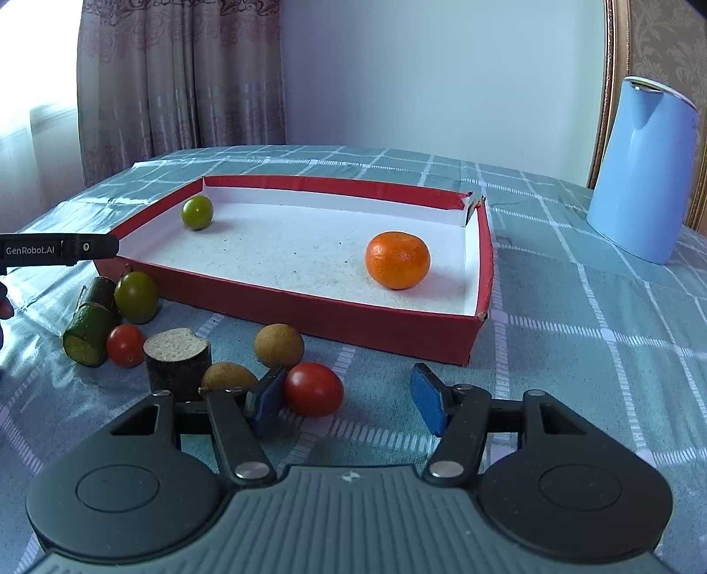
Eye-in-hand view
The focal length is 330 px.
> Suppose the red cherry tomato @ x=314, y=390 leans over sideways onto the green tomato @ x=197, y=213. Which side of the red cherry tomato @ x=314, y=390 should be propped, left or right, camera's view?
Left.
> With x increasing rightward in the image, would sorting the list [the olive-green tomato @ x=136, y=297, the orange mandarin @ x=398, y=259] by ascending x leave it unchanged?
Yes.
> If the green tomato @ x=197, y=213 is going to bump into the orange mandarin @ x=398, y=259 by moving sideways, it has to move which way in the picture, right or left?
Right.
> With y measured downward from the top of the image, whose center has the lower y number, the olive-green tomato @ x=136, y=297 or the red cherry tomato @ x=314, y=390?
The olive-green tomato.
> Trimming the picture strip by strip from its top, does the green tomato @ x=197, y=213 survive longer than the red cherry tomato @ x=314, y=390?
No.
